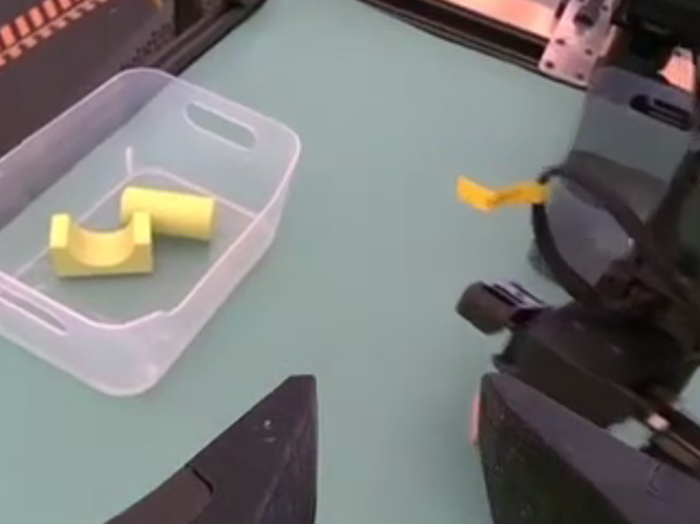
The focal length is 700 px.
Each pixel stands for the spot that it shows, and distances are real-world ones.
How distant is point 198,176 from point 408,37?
302mm

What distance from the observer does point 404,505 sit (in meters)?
0.38

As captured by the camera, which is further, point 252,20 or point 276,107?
point 252,20

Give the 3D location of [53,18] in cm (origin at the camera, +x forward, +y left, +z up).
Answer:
(207.0, 87.4, 71.6)

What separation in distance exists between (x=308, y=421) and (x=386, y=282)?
1.337ft

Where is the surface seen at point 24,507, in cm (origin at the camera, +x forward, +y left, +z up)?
(34.9, 16.6, -12.5)

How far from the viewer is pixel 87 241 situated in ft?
1.48

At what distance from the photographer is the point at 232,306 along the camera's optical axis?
458 mm

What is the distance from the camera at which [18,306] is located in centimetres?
37.1

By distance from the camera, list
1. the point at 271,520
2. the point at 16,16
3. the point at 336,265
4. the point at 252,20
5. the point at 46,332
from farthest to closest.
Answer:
1. the point at 16,16
2. the point at 252,20
3. the point at 336,265
4. the point at 46,332
5. the point at 271,520

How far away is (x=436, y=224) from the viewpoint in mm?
541

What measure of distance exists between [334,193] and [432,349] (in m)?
0.15

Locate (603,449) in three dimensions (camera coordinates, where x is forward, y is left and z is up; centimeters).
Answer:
(7.6, -2.8, -2.1)

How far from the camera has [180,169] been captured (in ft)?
1.69

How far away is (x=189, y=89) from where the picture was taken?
48.0 centimetres

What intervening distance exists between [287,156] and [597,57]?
15.85 inches

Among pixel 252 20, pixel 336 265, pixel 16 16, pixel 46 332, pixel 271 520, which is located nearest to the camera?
pixel 271 520

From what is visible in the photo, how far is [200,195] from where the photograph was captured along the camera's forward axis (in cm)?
51.1

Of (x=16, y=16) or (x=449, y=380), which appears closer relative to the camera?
(x=449, y=380)

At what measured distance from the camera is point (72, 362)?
1.288 ft

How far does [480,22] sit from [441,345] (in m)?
0.42

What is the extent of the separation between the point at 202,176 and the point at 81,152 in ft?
0.28

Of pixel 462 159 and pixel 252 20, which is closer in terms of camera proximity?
pixel 462 159
